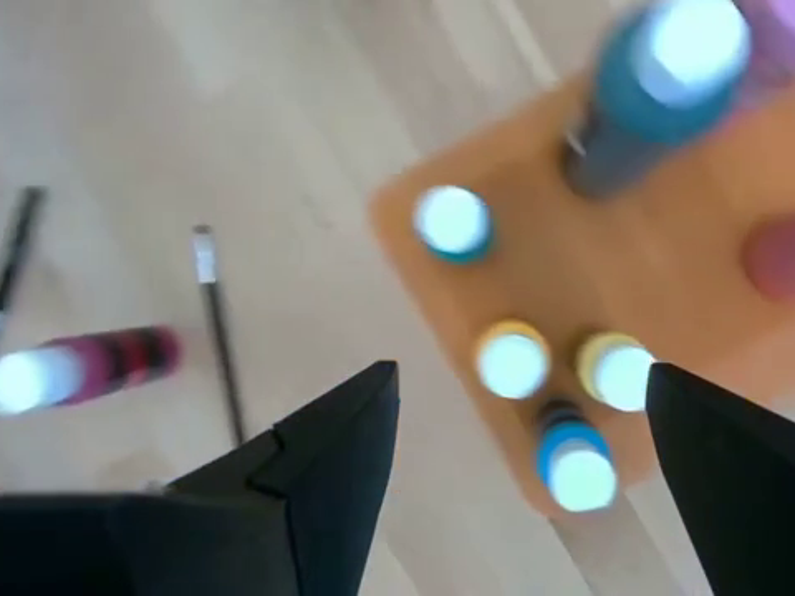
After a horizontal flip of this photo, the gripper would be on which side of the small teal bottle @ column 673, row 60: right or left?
right
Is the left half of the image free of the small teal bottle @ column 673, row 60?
yes
